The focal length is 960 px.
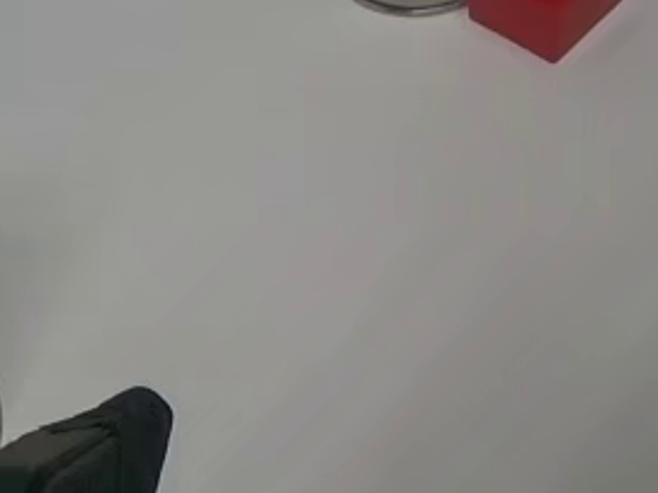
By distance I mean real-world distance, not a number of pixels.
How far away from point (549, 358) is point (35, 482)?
0.154 metres

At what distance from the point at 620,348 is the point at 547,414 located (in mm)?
22

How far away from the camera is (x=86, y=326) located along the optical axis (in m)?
0.244

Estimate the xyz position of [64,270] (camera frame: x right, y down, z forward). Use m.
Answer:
(-0.068, 0.007, 0.255)

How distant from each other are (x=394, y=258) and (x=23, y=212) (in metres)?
0.105

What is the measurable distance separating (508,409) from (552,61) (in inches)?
4.05

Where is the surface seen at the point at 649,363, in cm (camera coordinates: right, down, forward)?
(7.0, 2.5, 20.2)

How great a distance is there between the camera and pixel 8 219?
0.269 m

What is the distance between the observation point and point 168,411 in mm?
107

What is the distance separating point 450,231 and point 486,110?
40 millimetres

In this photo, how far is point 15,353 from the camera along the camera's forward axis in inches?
9.61

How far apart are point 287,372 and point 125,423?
132mm

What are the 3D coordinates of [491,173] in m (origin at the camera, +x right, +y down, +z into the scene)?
(0.041, -0.018, 0.243)

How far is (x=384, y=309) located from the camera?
227 millimetres

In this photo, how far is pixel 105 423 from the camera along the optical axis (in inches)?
3.57

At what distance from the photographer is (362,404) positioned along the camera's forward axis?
21.4 cm

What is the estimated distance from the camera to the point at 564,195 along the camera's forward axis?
234 millimetres

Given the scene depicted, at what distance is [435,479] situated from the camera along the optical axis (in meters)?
0.199
